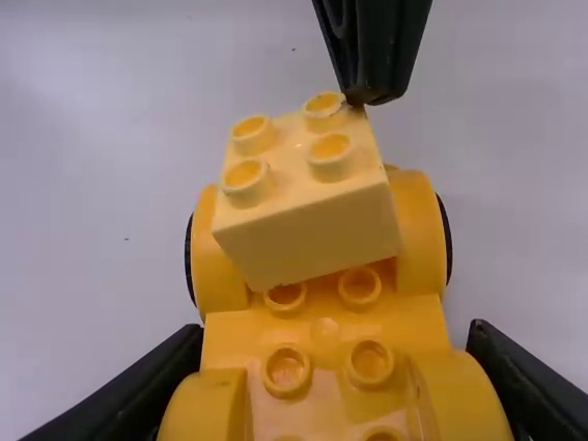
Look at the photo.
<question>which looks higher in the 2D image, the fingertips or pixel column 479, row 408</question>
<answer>In the 2D image, the fingertips appear higher than pixel column 479, row 408.</answer>
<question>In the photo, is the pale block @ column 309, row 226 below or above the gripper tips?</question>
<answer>In the photo, the pale block @ column 309, row 226 is above the gripper tips.</answer>
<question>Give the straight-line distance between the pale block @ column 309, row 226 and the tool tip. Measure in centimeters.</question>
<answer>Something like 3.6 centimeters.</answer>
